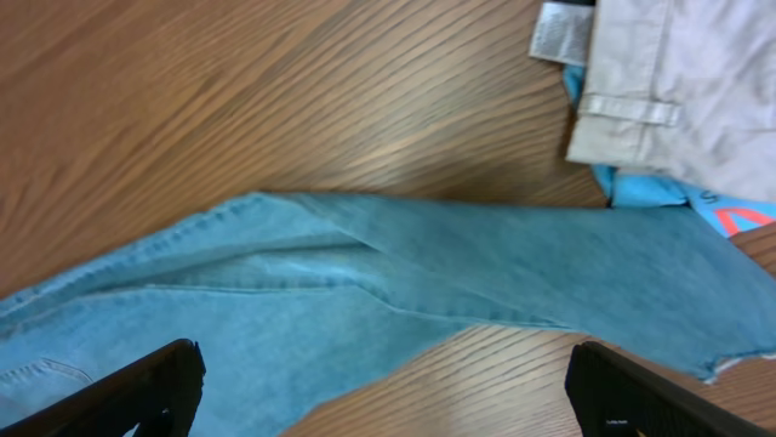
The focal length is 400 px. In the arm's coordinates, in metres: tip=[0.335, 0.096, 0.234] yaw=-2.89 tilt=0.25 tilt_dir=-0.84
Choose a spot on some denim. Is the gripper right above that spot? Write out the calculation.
Denim: pixel (317, 284)
Where the gripper would land: (420, 200)
Error right in the picture: about -0.091 m
Error up in the picture: about -0.080 m
Picture right, in the arm's axes = (cos(yaw), sin(yaw)) = (cos(-2.89), sin(-2.89)) = (-0.969, -0.249)
Picture up, in the arm's axes = (-sin(yaw), cos(yaw)) = (0.249, -0.969)
Move = error right * picture right + error up * picture up = -0.091 * (-0.969, -0.249) + (-0.080) * (0.249, -0.969) = (0.068, 0.100) m
Target = tip + move = (0.335, 0.096) + (0.068, 0.100) = (0.403, 0.196) m
Distance to move = sqrt(0.068^2 + 0.100^2) = 0.121 m
Lined up (within 0.02 m)? 0.121 >= 0.02, so no
